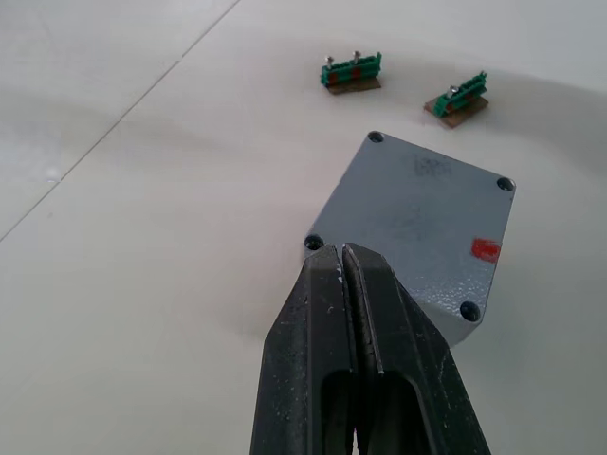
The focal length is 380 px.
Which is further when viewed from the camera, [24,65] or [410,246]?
[24,65]

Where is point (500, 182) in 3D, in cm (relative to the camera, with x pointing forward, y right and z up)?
(16.8, 8.9, 2.0)

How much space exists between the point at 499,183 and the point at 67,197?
24.3 cm

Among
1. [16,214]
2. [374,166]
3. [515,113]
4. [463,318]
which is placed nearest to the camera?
[463,318]

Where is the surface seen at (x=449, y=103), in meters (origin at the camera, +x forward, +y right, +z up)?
(0.259, 0.102, 0.086)

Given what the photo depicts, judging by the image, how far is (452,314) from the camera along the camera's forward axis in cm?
13.2

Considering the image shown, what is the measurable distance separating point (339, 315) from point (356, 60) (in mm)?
255

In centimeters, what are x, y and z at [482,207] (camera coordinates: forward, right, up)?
(15.9, 7.6, 0.9)

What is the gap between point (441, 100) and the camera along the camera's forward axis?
25.8cm

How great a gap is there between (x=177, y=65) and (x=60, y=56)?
102mm

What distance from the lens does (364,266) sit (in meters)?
0.08

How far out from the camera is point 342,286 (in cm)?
7.3

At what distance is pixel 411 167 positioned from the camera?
6.71 inches

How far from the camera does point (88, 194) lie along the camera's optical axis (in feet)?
0.75

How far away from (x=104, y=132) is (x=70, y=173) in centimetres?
4.1

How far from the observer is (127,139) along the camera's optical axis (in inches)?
10.11

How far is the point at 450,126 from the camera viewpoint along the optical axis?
265mm

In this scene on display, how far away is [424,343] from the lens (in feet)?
0.21

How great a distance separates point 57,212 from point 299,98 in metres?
0.18

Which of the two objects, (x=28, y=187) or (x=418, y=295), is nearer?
(x=418, y=295)

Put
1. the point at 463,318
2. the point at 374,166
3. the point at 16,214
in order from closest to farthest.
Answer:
the point at 463,318 → the point at 374,166 → the point at 16,214

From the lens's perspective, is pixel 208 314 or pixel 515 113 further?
pixel 515 113

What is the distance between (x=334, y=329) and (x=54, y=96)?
31.6 cm
